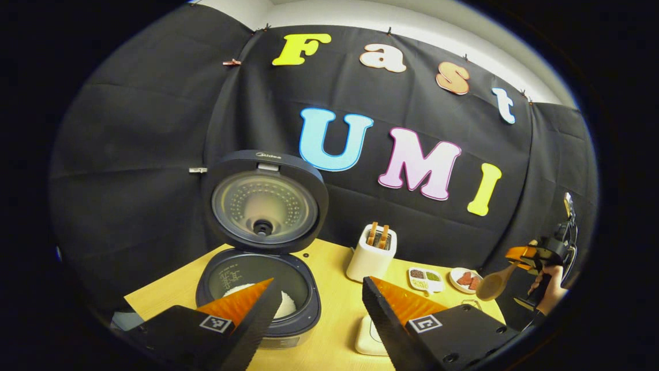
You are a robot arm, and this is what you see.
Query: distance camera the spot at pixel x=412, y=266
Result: 68.1 centimeters
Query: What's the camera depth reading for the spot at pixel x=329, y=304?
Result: 41.4 centimeters
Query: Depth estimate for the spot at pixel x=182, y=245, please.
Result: 69.6 centimeters
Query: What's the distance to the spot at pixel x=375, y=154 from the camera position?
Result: 77.5 centimeters
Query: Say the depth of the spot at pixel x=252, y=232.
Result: 35.5 centimeters
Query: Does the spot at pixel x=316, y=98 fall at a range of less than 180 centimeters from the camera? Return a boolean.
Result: true
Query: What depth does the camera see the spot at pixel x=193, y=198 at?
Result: 77.8 centimeters
